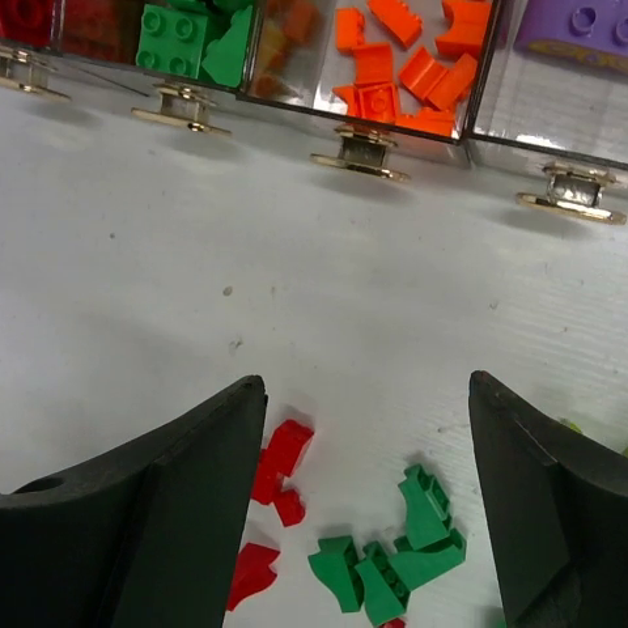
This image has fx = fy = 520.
<question>The thin green lego at (334,563) is the goal: which vertical direction on screen gets the green brick at (177,38) there?</question>
<answer>Down</answer>
<question>To end up at the thin green lego at (334,563), should the green brick at (177,38) be nudged left or right?</question>
<answer>Right</answer>
